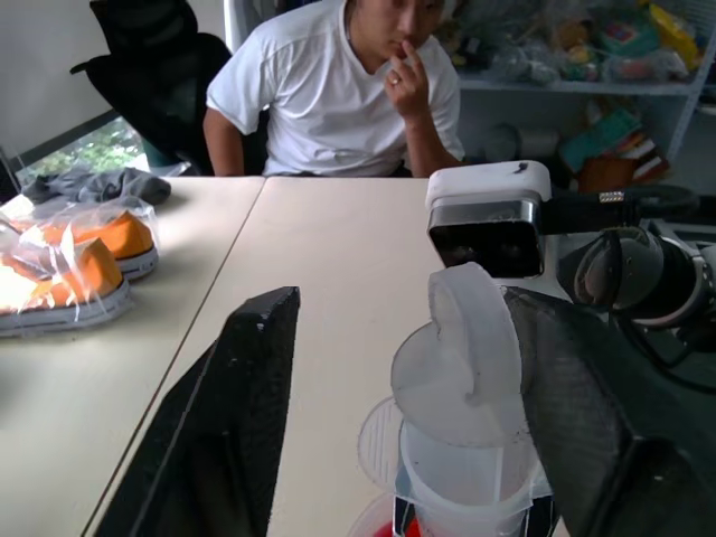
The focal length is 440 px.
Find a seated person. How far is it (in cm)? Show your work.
Position in the image: (346, 90)
Edges: (208, 88), (459, 88)
Size in the image = 459 - 208 = 251 px
Real size ≈ 56.6 cm
Depth = focal length · real size / size in the image = 440 · 56.6 / 251 = 99.2 cm
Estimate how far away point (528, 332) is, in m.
0.083
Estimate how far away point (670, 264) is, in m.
0.283
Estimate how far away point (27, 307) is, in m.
0.402
